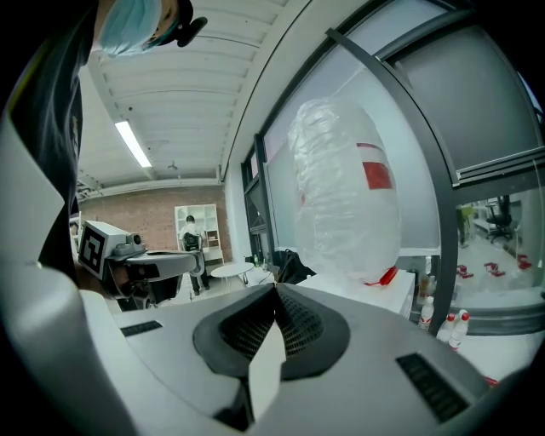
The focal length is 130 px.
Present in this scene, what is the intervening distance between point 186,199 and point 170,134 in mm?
1896

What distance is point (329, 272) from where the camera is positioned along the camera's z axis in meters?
0.27

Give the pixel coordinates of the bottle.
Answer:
(427, 314)

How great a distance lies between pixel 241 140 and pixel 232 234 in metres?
2.12

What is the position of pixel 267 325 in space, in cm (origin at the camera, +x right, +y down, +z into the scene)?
(-0.6, 9.1, 9.2)

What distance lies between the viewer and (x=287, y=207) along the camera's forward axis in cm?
159.0

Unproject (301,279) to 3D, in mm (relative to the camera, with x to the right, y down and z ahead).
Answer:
(254, 572, 1150)

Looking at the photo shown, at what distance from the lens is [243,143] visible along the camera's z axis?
231.8cm

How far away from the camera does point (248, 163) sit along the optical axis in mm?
2892

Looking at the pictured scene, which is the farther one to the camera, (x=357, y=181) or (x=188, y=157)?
(x=188, y=157)

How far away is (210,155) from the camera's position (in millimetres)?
2815

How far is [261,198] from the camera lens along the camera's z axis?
2221 mm

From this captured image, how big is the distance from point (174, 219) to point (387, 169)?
4.16 metres

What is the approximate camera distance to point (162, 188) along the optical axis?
2.98 m

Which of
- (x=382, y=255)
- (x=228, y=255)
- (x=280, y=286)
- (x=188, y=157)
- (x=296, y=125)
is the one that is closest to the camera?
(x=280, y=286)

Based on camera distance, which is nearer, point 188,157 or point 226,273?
point 226,273

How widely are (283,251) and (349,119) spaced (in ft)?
5.69

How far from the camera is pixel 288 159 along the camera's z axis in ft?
4.84
